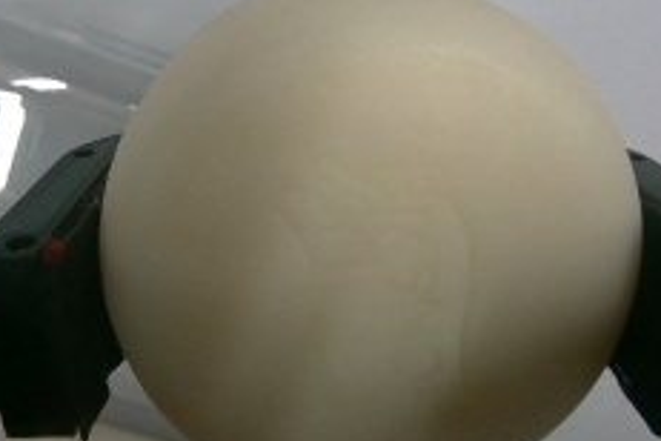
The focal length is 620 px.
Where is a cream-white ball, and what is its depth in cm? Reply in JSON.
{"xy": [373, 221], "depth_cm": 7.0}
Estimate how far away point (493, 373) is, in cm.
7.4
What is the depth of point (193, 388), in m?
0.077
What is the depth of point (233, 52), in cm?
7.2
